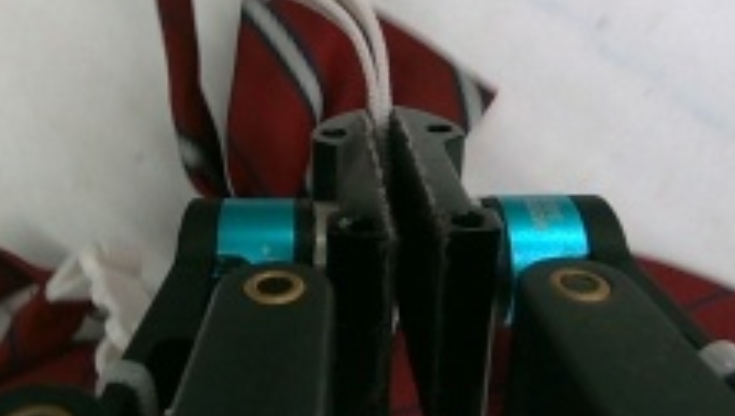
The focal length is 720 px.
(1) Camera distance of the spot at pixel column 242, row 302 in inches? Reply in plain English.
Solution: Relative to the camera, the spot at pixel column 242, row 302 sits at a depth of 2.6 inches.
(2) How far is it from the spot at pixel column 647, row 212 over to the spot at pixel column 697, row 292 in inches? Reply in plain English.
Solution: The estimated distance from the spot at pixel column 697, row 292 to the spot at pixel column 647, row 212 is 0.7 inches.
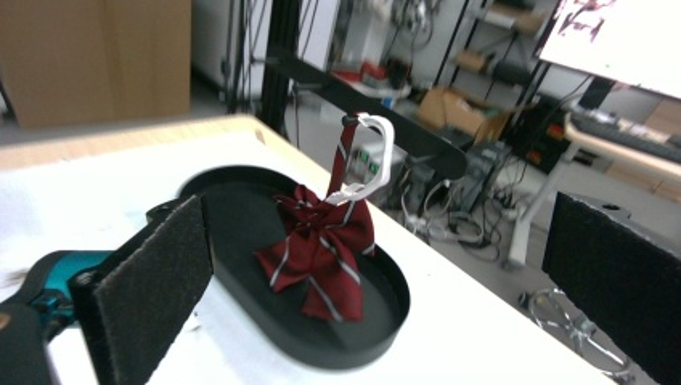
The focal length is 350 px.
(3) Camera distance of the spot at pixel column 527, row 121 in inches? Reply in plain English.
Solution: Relative to the camera, the spot at pixel column 527, row 121 sits at a depth of 101.9 inches.
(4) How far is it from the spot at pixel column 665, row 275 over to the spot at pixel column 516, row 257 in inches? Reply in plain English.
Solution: The estimated distance from the spot at pixel column 516, row 257 to the spot at pixel column 665, row 275 is 64.2 inches.
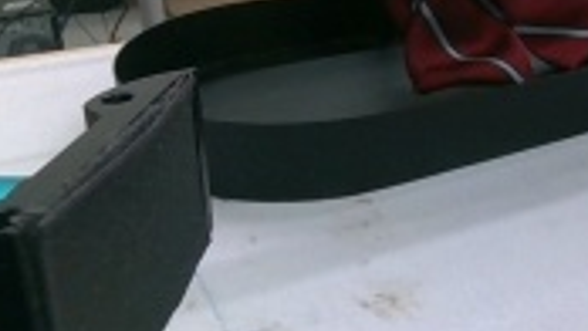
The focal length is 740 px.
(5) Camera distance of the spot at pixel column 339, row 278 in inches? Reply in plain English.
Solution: Relative to the camera, the spot at pixel column 339, row 278 sits at a depth of 9.0 inches.
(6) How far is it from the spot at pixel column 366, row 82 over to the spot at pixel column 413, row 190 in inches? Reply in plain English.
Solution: The estimated distance from the spot at pixel column 413, row 190 to the spot at pixel column 366, row 82 is 4.2 inches.
